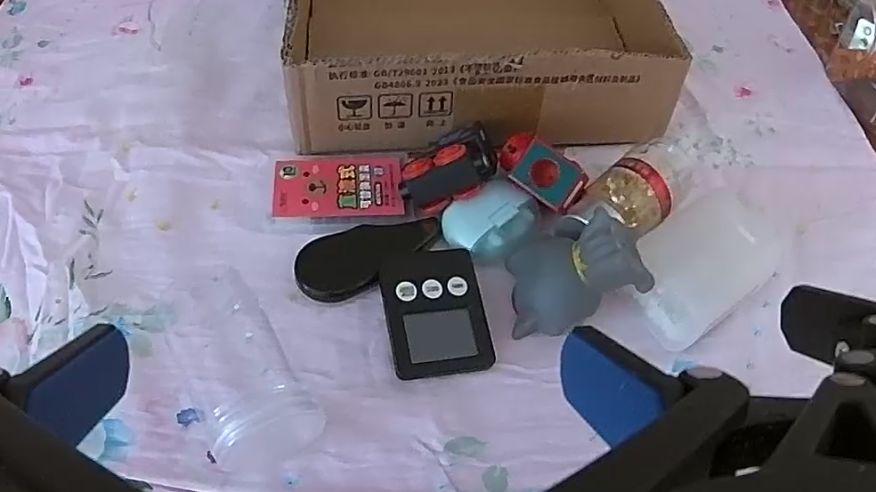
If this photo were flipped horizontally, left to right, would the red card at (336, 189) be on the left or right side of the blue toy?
right
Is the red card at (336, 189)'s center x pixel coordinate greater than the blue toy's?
no
